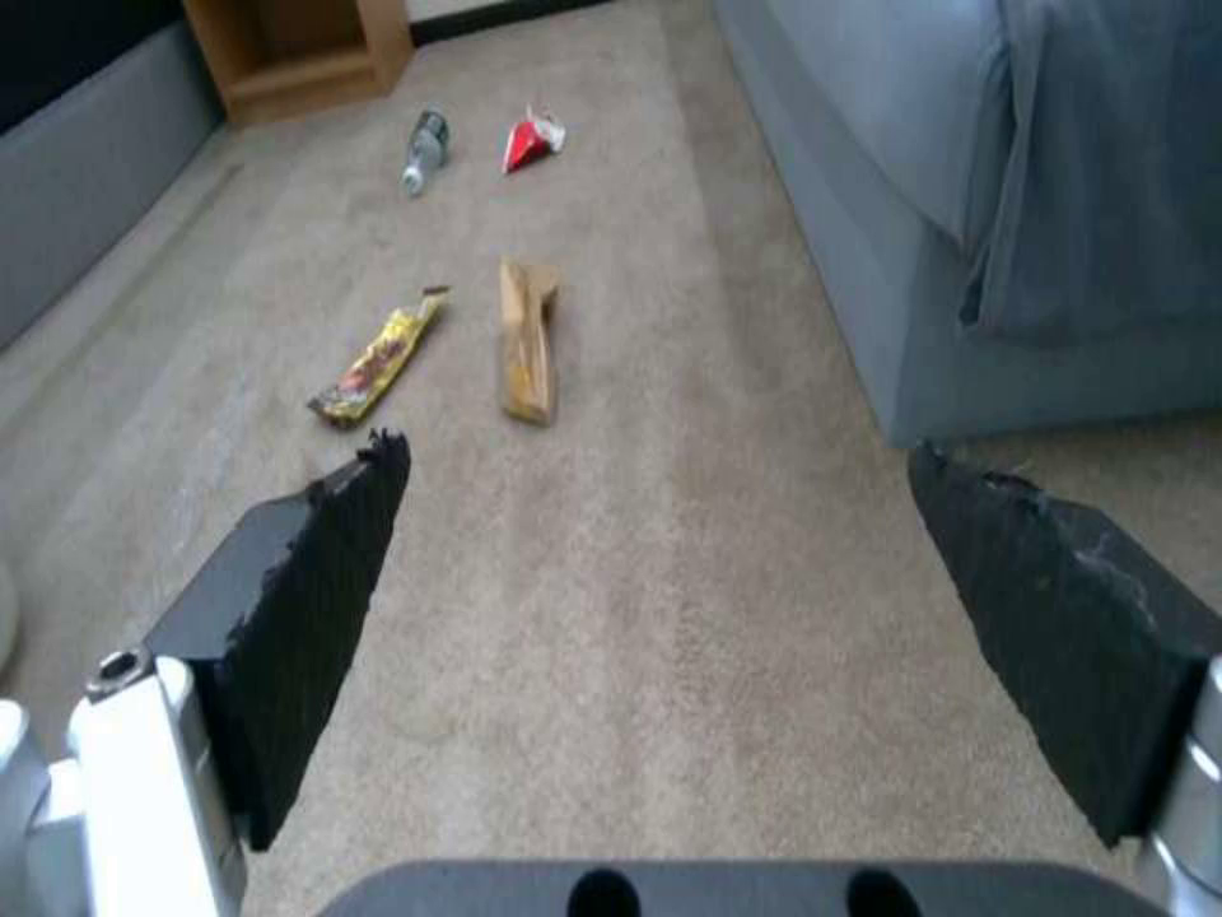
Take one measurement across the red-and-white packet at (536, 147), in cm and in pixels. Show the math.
True span ≈ 8.1 cm
Edges: (510, 137), (553, 154)
Span in pixels = √((553 − 510)² + (154 − 137)²) = 46 px
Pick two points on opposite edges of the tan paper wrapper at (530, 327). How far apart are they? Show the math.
True span ≈ 17.2 cm
Edges: (530, 266), (530, 422)
Span in pixels = 422 − 266 = 156 px
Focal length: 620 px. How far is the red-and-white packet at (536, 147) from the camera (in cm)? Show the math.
Distance = focal length × true span / span in pixels = 620 × 8.1 / 46 = 109.2 cm
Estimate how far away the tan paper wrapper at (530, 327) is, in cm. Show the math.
Distance = focal length × true span / span in pixels = 620 × 17.2 / 156 = 68.4 cm
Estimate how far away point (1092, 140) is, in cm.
36.1
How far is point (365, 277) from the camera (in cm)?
94.4
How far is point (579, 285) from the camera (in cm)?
82.8
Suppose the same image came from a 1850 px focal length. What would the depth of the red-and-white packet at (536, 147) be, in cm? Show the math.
Distance = focal length × true span / span in pixels = 1850 × 8.1 / 46 = 325.8 cm
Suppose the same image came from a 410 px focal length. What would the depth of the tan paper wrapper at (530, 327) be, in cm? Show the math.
Distance = focal length × true span / span in pixels = 410 × 17.2 / 156 = 45.2 cm
